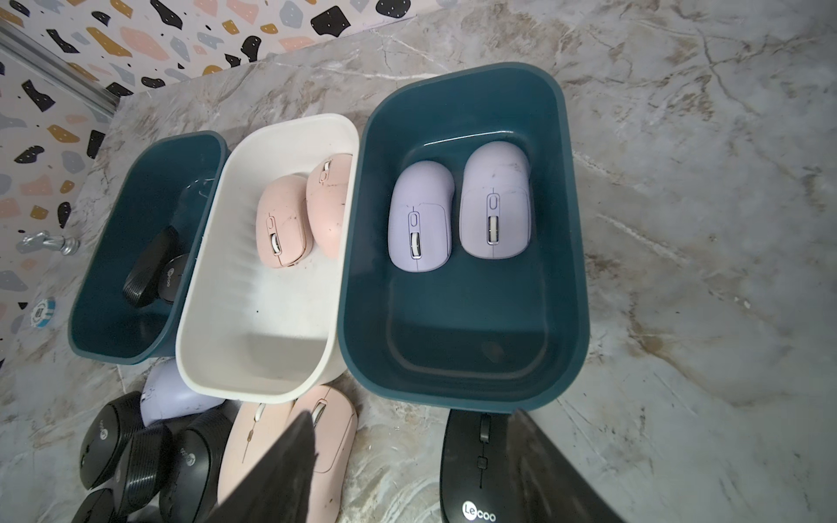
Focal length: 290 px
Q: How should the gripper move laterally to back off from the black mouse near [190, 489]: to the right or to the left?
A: right
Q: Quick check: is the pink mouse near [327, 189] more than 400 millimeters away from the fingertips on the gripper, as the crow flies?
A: no
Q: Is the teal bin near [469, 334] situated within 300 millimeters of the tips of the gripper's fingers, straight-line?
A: yes
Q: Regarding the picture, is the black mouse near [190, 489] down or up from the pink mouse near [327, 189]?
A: down
